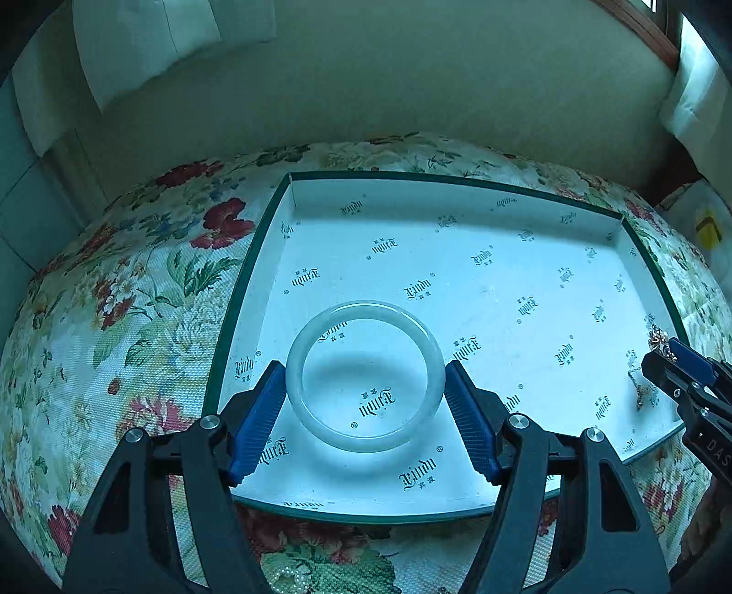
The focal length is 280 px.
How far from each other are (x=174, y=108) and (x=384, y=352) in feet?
1.542

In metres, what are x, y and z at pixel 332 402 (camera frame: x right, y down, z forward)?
(-0.017, 0.055, 0.137)

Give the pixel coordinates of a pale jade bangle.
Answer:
(365, 376)

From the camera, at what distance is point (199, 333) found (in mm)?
160

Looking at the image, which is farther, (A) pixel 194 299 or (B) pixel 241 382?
(A) pixel 194 299

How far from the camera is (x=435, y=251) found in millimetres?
198

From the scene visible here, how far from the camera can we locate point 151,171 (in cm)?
36.0

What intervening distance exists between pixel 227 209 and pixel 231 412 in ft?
0.817

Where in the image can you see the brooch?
(659, 341)

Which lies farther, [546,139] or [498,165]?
[546,139]

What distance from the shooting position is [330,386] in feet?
0.466

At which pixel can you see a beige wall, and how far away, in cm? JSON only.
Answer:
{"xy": [366, 92], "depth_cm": 33.2}

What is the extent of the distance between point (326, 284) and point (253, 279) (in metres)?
0.048

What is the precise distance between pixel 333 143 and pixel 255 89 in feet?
0.499

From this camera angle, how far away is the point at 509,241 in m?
0.207

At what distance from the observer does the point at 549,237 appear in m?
0.213

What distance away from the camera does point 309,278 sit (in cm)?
18.3

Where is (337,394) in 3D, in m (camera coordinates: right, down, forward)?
(-0.014, 0.051, 0.140)

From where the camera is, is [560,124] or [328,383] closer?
[328,383]

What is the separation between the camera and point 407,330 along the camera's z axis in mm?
130
